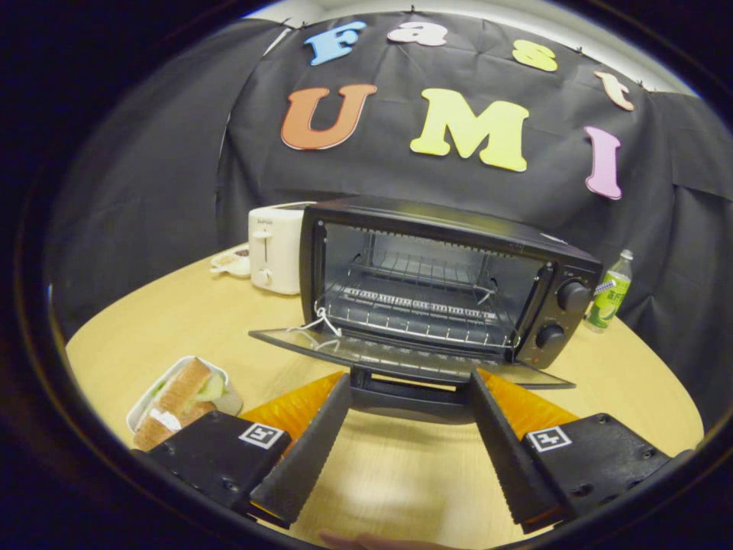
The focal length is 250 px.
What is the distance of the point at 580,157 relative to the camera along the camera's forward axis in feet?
1.563

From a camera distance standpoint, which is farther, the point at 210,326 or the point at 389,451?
the point at 210,326

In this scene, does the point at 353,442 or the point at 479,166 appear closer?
the point at 353,442

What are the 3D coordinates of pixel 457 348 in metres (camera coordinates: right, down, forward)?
(0.107, 0.102, 0.273)

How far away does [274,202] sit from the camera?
28.78 inches

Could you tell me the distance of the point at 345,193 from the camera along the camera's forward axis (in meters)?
0.674

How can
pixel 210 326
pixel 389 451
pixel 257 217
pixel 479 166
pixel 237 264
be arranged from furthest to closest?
1. pixel 479 166
2. pixel 237 264
3. pixel 257 217
4. pixel 210 326
5. pixel 389 451

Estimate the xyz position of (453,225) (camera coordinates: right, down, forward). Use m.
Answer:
(0.077, -0.052, 0.212)

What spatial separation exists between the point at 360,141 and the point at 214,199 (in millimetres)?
556

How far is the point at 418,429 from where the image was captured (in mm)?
182

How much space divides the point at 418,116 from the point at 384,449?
0.838 metres

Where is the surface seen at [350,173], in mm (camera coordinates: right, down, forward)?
(-56, -331, 660)

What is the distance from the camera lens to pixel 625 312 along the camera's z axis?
54.5 centimetres

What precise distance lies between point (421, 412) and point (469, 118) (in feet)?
2.669

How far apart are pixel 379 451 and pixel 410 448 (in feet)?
0.089

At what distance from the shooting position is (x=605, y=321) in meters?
0.314

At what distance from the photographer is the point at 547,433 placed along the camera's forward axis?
0.170 feet

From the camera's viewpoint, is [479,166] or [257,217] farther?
[479,166]

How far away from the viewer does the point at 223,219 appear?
0.786 m

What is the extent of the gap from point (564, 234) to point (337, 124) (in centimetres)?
79.3

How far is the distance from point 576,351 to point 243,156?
1.081 meters

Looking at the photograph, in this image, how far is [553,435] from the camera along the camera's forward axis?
49 millimetres

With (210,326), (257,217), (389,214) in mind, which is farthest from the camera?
(257,217)
